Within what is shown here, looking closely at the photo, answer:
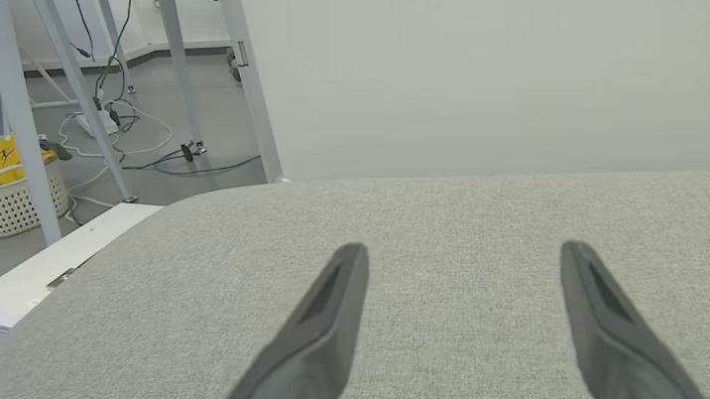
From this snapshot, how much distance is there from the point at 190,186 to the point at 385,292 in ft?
4.435

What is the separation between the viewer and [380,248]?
0.373m

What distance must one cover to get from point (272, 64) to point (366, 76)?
0.141 metres

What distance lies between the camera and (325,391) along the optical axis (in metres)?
0.081

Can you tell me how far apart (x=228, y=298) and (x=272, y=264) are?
0.042m

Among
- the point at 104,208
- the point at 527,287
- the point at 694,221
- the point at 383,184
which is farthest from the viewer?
the point at 104,208

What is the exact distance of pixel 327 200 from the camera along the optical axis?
1.559 feet

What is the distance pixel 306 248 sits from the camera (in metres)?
0.394

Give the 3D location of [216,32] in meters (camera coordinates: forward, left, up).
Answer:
(3.018, 0.774, 0.964)

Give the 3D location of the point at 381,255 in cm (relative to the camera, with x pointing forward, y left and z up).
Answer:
(36.2, -2.1, -4.1)

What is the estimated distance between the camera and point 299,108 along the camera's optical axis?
77.2cm

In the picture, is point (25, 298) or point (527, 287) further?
point (25, 298)

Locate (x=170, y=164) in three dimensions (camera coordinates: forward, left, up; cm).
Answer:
(176.1, 60.4, 11.7)

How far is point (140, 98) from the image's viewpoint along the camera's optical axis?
8.453ft

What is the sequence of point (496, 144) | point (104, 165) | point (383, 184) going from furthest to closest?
point (104, 165) > point (496, 144) > point (383, 184)

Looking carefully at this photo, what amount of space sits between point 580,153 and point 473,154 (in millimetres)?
160

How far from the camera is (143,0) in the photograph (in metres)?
3.023

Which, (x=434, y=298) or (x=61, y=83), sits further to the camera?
(x=61, y=83)

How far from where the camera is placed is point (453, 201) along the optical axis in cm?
42.6

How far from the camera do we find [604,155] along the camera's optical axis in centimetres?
66.6

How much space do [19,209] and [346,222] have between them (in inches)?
53.50

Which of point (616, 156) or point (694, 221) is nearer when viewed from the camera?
point (694, 221)

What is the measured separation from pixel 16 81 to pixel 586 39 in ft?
3.444
